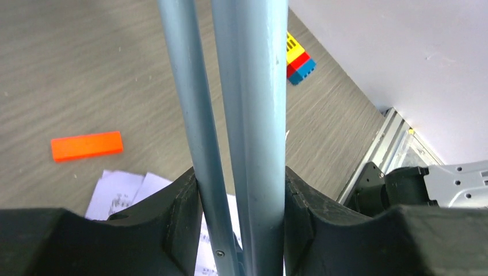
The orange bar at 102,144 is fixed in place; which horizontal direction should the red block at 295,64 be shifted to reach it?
Left.

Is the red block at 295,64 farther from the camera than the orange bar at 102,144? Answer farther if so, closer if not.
Farther.

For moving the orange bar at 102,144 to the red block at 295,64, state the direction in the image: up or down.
Up.

